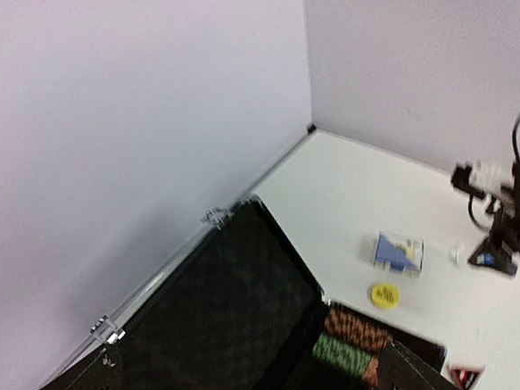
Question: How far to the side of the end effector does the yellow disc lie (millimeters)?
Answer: Right 227 millimeters

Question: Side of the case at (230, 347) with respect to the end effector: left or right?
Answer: Left

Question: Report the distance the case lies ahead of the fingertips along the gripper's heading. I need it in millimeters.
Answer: 184 millimeters

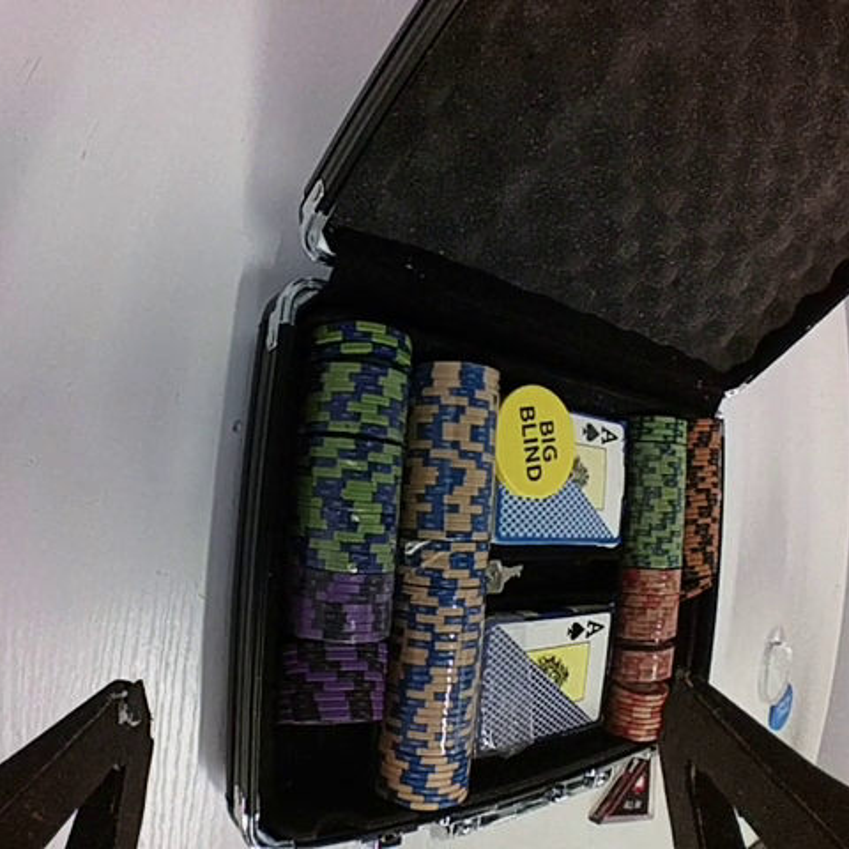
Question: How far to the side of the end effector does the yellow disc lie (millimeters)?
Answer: Right 56 millimeters

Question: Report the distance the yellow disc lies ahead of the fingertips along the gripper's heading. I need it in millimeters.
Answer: 172 millimeters

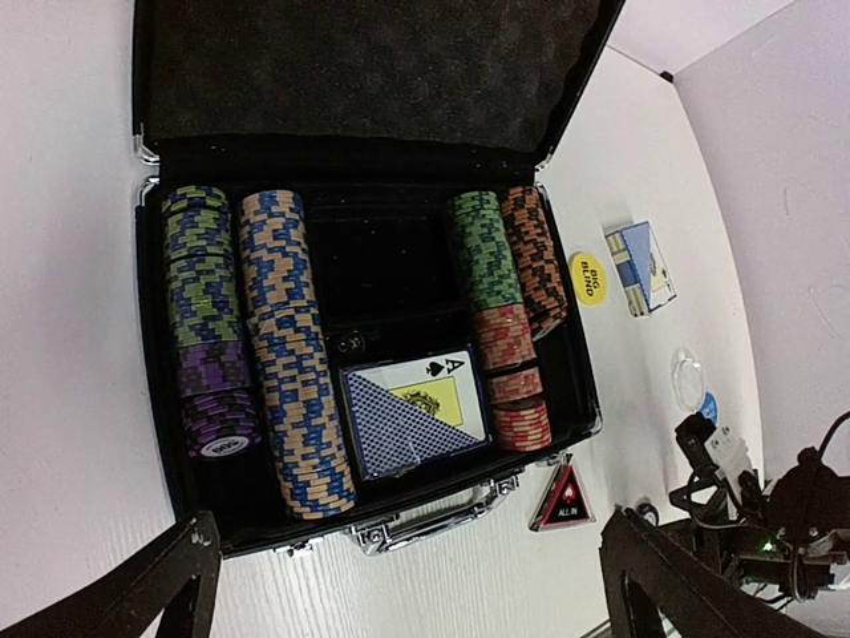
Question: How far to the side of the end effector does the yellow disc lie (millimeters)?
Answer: Right 161 millimeters

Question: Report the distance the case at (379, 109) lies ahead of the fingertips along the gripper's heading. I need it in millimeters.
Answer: 233 millimeters

